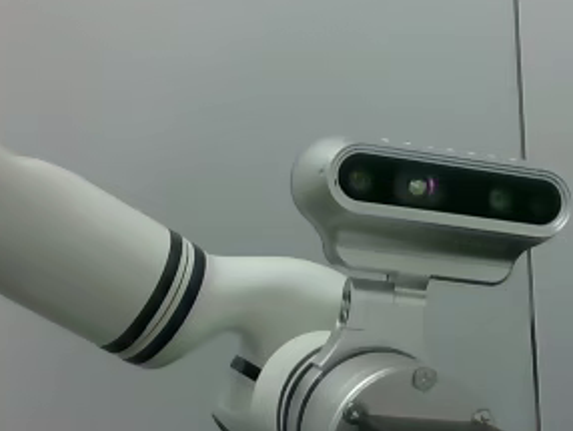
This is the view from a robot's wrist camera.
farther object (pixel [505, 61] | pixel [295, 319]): pixel [505, 61]
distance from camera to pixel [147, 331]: 19.2 in
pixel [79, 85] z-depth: 31.7 in
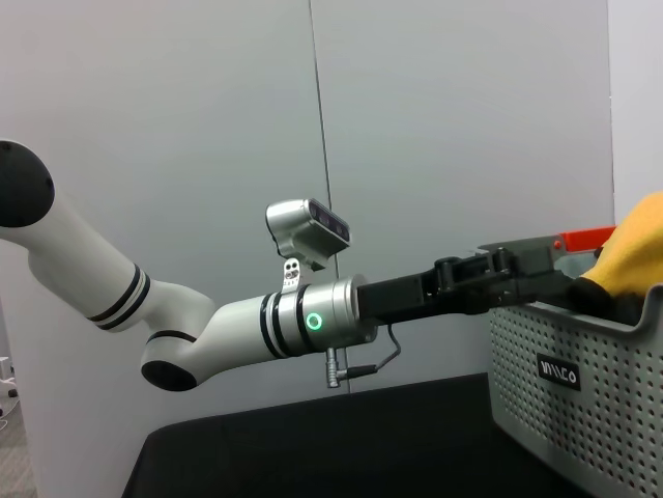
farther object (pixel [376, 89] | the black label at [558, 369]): pixel [376, 89]
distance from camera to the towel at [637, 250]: 19.3 in
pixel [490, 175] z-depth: 34.9 in
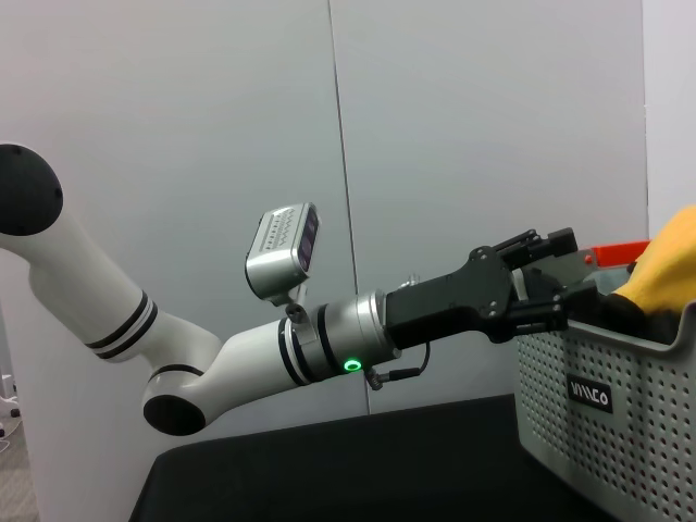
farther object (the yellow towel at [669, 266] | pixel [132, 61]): pixel [132, 61]
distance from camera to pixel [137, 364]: 31.8 in
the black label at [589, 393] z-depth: 21.5 in
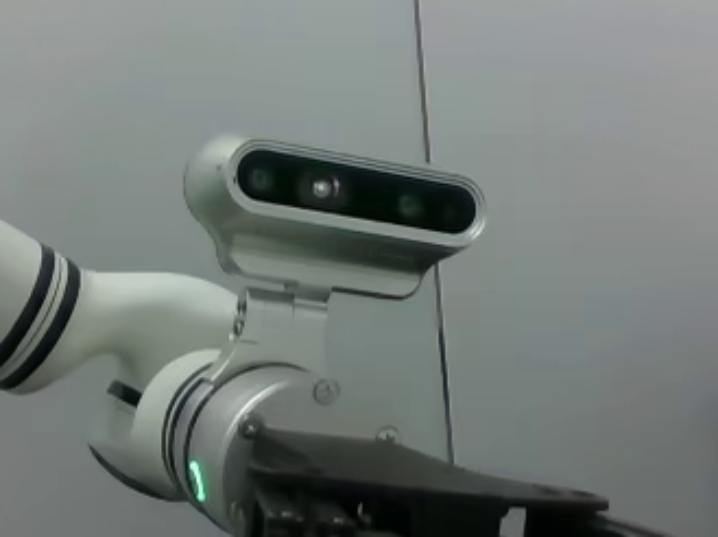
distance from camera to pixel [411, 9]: 31.7 in
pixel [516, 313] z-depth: 33.5 in
